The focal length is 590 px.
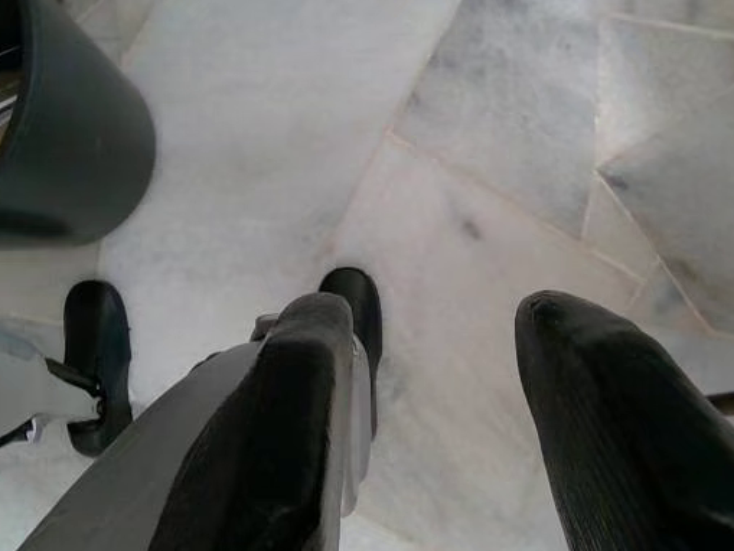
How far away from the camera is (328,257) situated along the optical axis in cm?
64.7

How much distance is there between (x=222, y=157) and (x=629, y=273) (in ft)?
1.532

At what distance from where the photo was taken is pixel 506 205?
0.645 m

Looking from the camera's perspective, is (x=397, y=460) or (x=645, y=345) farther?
(x=397, y=460)

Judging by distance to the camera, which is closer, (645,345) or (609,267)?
(645,345)

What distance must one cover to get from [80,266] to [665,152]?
0.661 meters

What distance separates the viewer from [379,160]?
0.642 meters

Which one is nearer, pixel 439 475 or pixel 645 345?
pixel 645 345

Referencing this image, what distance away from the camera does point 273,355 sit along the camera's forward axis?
7.4 centimetres

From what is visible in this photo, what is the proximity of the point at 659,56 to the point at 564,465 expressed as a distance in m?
0.670

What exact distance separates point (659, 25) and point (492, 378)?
41.6 cm

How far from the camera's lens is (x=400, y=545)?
25.34 inches

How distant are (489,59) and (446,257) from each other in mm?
218

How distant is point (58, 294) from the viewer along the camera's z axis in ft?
2.187

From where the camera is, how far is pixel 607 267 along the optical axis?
65.4 cm

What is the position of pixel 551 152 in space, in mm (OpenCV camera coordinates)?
(198, -133, 639)

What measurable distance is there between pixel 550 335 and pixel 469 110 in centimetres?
58.7

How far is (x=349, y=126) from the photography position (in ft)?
2.109

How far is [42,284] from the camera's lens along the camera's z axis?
0.668 m

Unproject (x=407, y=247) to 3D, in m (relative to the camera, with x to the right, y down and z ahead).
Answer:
(0.043, -0.031, 0.647)

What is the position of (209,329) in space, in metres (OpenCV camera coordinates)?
(-0.179, 0.061, 0.659)
